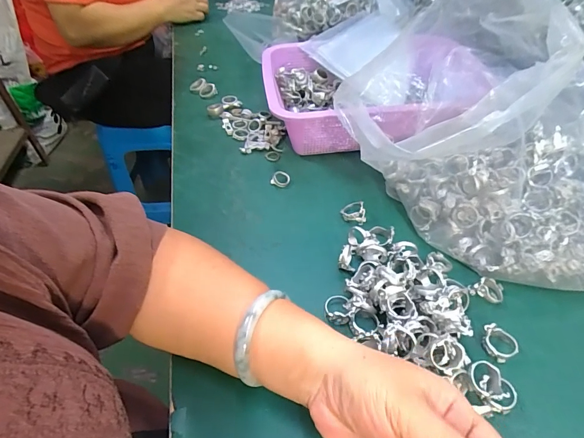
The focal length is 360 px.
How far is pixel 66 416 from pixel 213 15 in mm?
915

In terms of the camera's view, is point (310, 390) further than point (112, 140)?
No

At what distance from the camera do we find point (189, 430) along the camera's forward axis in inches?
10.49

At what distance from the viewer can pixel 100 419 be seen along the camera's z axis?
0.661 feet

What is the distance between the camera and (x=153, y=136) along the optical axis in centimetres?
102.0

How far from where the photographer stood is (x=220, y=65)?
68.7 cm

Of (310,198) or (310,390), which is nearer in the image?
(310,390)

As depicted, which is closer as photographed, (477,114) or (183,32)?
(477,114)

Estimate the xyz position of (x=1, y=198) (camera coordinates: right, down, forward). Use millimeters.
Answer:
(-167, -12, 207)

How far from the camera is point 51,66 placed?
879 millimetres

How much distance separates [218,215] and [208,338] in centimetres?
18.3

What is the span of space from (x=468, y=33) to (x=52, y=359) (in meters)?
0.470

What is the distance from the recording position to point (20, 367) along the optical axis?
0.179 m

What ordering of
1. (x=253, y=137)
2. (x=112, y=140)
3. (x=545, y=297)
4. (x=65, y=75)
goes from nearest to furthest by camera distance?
(x=545, y=297), (x=253, y=137), (x=65, y=75), (x=112, y=140)

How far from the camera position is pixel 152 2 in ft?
2.636

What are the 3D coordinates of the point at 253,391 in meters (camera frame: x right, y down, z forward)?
(-0.029, 0.133, 0.276)

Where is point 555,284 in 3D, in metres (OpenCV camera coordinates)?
(0.242, 0.060, 0.331)

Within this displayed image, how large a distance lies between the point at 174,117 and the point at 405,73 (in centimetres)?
34.7

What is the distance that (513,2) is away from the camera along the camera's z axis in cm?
36.1

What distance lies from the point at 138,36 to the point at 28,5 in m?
0.235

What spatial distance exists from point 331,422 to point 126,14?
0.881 metres

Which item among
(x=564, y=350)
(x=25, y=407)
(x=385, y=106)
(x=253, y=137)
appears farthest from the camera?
(x=253, y=137)

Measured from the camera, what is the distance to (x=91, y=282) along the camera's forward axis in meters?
0.256
